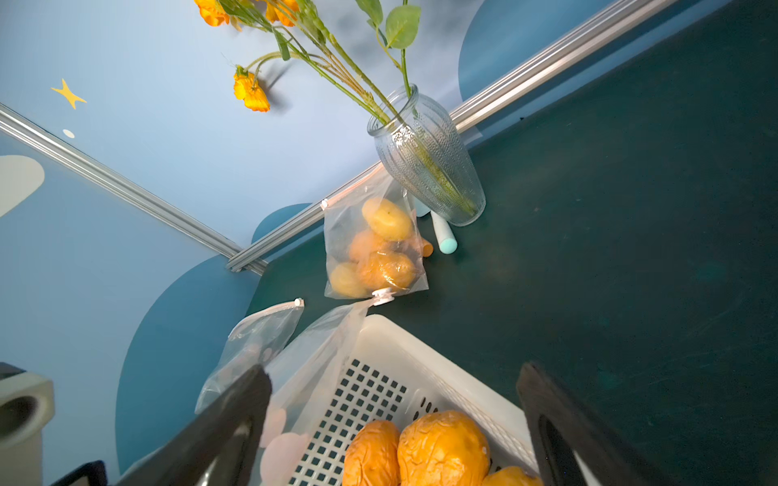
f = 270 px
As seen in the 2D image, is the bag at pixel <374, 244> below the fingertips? Nope.
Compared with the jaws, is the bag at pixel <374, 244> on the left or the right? Confirmed: left.
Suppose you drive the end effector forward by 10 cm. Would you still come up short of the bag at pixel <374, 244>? yep
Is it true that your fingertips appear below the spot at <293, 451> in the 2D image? Nope.
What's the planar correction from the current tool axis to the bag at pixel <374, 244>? You'd move 2.7 cm to the left and 12.6 cm down.
